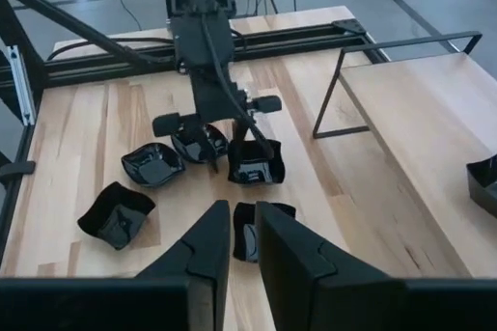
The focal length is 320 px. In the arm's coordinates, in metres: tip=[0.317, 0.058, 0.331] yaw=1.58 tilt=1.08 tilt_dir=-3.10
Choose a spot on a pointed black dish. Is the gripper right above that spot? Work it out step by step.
Pointed black dish: pixel (152, 164)
Spot straight below the gripper: below the image
Gap right in the image ≈ -0.124 m
Gap up in the image ≈ 0.273 m
Image right, in the arm's axes = (cos(yaw), sin(yaw)) = (cos(1.58), sin(1.58)) = (-0.009, 1.000)
Image up, in the arm's axes = (-sin(yaw), cos(yaw)) = (-1.000, -0.009)
Move = gap right * image right + gap up * image up = -0.124 * (-0.009, 1.000) + 0.273 * (-1.000, -0.009) = (-0.272, -0.126) m
New position = tip + move = (0.317, 0.058) + (-0.272, -0.126) = (0.045, -0.068) m
Length of the move = sqrt((-0.272)^2 + (-0.126)^2) = 0.300 m
Lined up (within 0.02 m)? 0.300 >= 0.02, so no
